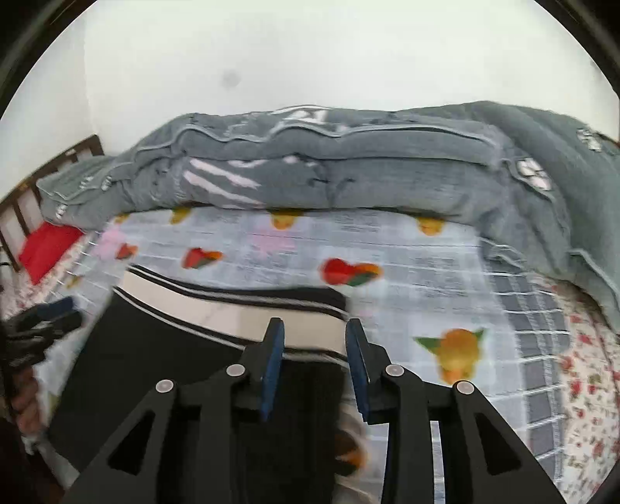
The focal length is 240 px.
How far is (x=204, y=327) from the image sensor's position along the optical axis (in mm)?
178

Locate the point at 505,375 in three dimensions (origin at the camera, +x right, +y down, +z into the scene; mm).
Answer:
(197, 115, 168)

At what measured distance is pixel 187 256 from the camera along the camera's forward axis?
38.3 cm

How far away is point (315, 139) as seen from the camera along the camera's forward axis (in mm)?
345

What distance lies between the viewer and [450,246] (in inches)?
12.89

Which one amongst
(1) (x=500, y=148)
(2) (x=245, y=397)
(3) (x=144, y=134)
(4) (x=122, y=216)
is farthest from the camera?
(3) (x=144, y=134)

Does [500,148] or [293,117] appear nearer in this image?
[500,148]

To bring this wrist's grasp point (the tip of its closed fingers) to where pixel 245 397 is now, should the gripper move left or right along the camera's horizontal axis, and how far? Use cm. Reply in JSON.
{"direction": "left", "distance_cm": 2.3}

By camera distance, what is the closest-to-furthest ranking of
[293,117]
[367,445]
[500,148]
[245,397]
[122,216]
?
[245,397] < [367,445] < [500,148] < [293,117] < [122,216]

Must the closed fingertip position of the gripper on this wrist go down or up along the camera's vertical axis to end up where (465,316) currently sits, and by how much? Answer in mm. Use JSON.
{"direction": "down", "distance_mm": 26}

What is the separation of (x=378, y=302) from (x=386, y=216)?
0.167 metres

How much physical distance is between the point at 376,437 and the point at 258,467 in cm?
10.7

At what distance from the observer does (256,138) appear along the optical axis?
38.7cm

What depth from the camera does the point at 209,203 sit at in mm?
436

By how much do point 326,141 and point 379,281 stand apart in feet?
0.744

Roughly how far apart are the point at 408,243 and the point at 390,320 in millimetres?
144

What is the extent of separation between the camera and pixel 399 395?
6.3 cm

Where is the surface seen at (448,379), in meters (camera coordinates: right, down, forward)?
(0.128, 0.110, 0.185)

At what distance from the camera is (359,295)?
29.5 cm

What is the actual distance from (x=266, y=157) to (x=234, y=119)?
19.6 centimetres

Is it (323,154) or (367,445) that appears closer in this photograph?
(367,445)

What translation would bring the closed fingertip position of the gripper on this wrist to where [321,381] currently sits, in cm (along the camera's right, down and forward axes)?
(0.3, 2.9, -0.7)

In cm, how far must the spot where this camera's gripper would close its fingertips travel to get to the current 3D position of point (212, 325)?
9.8

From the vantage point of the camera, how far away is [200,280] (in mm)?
336

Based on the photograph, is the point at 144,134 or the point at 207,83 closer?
the point at 207,83

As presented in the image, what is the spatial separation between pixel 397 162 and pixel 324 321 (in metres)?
0.269

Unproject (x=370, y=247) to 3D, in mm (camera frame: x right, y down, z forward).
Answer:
(86, -25, 358)
